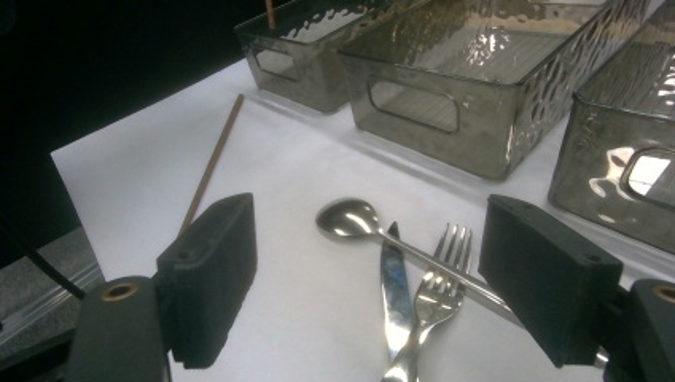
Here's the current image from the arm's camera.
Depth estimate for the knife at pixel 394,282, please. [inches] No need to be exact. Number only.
8

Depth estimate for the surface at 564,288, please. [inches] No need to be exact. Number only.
3

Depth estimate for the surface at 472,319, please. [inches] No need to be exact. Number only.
7

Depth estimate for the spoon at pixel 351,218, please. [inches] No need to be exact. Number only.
10

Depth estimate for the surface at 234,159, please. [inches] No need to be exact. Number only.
13

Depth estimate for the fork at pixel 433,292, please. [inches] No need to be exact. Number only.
8

